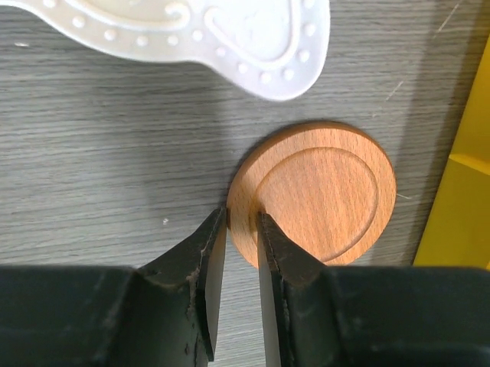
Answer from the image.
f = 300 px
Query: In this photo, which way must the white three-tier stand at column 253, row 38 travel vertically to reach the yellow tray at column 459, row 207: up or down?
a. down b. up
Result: a. down
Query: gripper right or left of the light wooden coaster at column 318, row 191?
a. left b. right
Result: a. left
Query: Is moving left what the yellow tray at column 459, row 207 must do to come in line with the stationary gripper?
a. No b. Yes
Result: b. Yes
